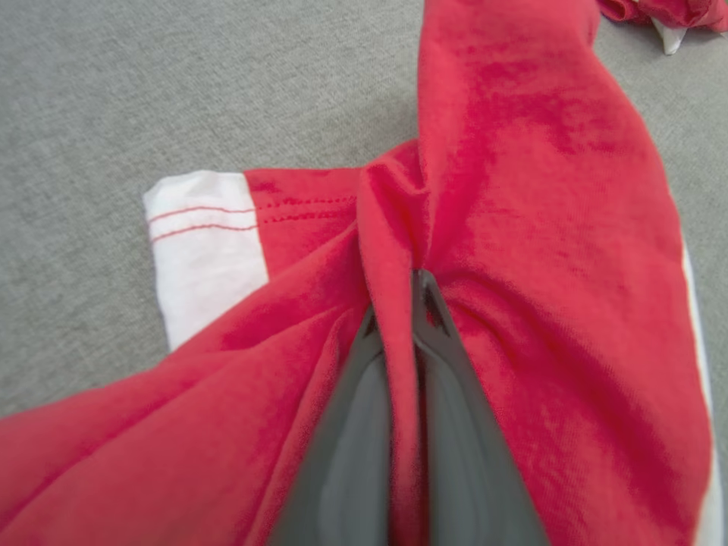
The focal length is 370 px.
If you measured from the camera, would point column 474, row 289 or point column 400, row 125 be closer? Point column 474, row 289.
How much is the distance from point column 400, row 125 to point column 541, row 198? About 6.9 cm.
For my depth test, please say which of point column 396, row 73 and point column 541, row 198 is the farther object. Point column 396, row 73.
Q: distance between point column 55, row 218 and point column 93, row 38? About 8.0 cm.
